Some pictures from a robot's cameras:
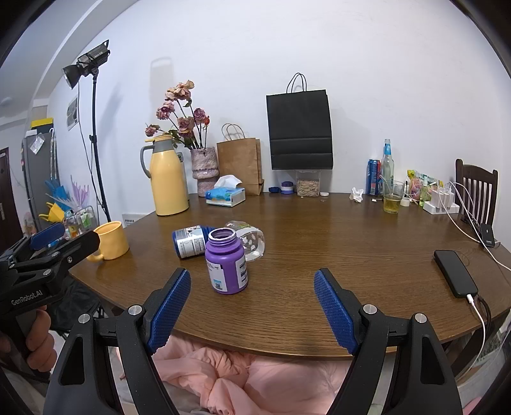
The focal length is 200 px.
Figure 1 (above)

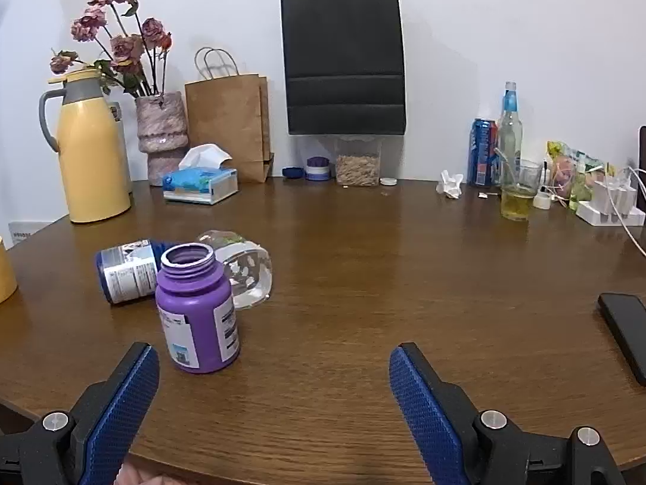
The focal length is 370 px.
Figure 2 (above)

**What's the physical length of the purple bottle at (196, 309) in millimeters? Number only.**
108

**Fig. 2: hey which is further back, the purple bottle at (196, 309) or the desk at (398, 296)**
desk

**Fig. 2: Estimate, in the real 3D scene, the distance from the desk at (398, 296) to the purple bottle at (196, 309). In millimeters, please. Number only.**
223

